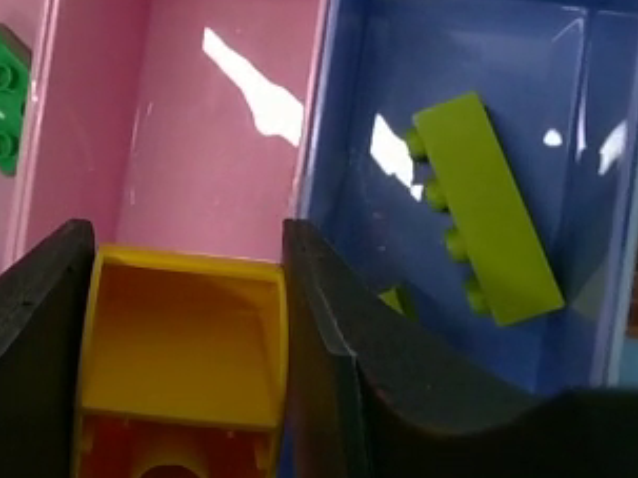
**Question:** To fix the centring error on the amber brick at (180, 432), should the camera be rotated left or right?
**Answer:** Left.

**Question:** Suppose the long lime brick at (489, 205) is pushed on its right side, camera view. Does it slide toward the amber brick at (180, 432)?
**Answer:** Yes.

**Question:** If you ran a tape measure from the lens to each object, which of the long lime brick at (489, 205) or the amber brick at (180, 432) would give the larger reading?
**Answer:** The long lime brick.

